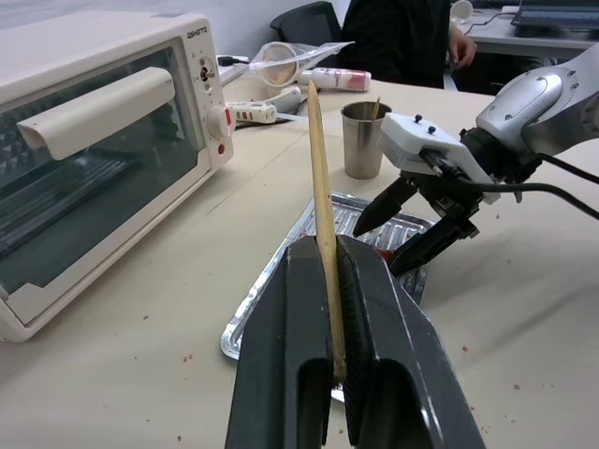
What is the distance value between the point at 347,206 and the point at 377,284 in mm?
360

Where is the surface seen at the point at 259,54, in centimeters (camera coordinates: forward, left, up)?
(66.2, 7.3, 31.2)

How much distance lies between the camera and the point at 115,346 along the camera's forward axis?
0.303 metres

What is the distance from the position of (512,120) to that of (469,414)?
0.918ft

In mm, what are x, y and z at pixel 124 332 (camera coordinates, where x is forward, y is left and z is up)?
(314, 151, -91)

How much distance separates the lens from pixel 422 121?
0.281m

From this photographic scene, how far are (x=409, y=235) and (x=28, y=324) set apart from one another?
1.158ft

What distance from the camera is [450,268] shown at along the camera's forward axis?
0.342 m

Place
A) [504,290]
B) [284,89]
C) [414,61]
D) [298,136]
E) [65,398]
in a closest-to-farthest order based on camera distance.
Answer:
[65,398] → [504,290] → [298,136] → [284,89] → [414,61]

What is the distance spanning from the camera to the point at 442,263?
348 millimetres

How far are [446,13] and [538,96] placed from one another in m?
0.893

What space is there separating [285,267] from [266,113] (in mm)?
584

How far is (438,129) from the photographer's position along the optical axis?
27.4 cm

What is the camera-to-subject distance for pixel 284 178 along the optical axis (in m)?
0.498

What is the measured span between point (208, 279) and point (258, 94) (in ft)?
1.606

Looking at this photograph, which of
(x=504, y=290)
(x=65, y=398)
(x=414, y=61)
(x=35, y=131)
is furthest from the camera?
(x=414, y=61)

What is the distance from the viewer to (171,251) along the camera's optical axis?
1.295 feet

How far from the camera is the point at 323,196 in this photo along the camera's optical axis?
10.8 cm

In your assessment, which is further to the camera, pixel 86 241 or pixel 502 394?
pixel 86 241

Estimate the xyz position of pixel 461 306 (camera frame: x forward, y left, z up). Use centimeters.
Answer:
(30.9, -13.6, -6.7)

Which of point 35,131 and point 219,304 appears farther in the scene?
point 219,304

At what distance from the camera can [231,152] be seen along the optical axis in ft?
1.638

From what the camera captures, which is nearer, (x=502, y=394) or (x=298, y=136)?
(x=502, y=394)
